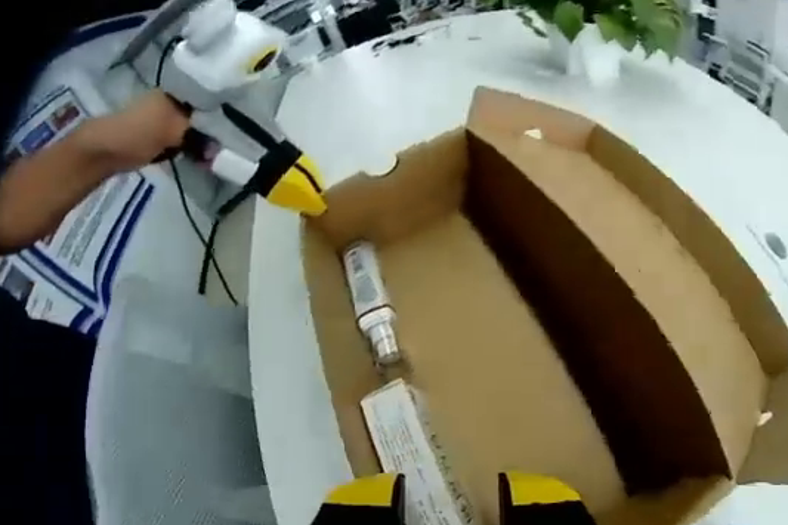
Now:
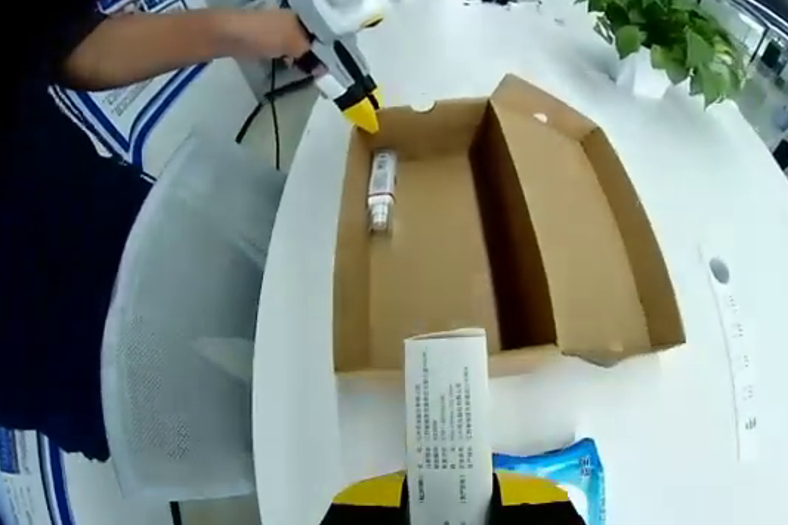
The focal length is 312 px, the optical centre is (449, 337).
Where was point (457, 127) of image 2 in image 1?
[437, 180]
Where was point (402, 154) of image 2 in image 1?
[379, 240]
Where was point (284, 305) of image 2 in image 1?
[299, 493]
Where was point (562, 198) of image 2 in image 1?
[626, 235]
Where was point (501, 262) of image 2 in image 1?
[575, 354]
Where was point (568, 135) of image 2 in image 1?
[570, 146]
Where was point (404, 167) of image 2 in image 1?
[387, 257]
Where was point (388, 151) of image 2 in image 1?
[359, 244]
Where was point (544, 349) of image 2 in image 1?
[715, 487]
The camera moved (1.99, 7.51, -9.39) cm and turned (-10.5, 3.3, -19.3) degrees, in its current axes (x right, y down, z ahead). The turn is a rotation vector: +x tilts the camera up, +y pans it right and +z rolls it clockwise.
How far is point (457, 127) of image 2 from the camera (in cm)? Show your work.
In image 1: (437, 180)
Lens distortion: too large to triangulate
Estimated depth ≈ 30.9 cm
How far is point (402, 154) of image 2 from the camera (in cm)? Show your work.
In image 1: (379, 240)
Lens distortion: too large to triangulate
Estimated depth ≈ 33.8 cm
